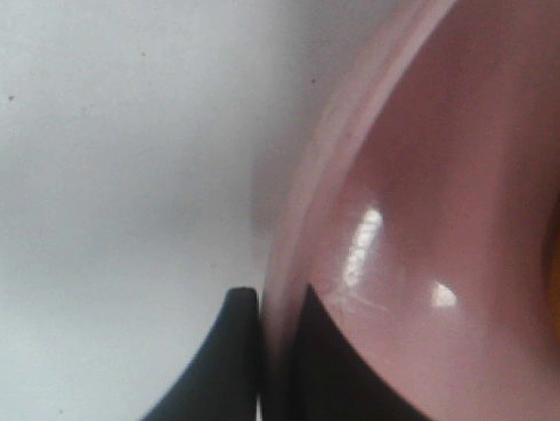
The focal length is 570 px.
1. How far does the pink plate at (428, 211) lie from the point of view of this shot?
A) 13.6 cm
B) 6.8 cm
A
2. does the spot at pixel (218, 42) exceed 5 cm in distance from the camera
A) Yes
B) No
A
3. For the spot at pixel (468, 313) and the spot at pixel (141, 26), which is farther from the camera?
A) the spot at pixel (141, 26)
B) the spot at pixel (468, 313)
B
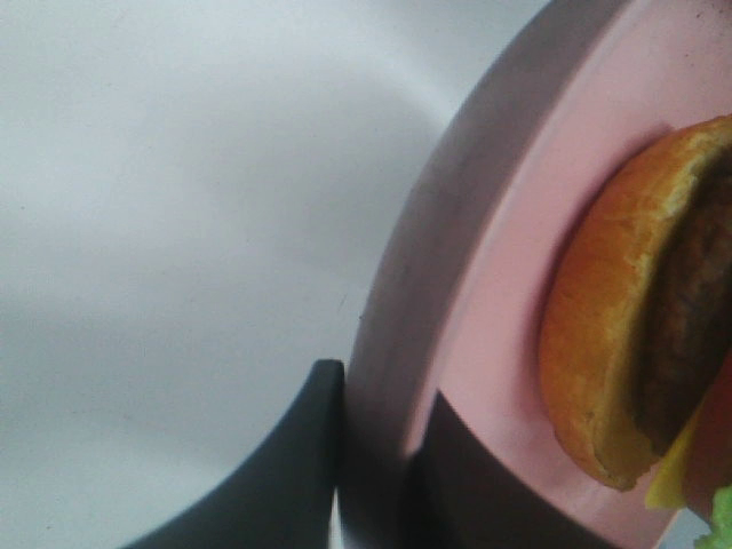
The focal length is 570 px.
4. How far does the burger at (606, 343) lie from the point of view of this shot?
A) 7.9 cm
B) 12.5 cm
B
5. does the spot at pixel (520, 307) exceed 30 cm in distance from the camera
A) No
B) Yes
A
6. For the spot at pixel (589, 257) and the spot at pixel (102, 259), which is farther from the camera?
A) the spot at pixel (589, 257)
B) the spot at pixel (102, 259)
B
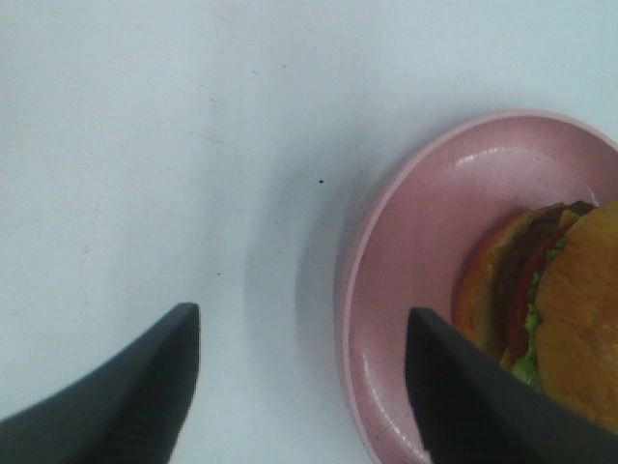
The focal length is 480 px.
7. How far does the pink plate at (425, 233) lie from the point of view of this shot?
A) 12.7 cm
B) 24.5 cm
B
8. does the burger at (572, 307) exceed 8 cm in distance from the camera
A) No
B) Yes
B
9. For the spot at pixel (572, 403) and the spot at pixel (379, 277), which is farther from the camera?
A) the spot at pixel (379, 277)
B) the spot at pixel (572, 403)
A
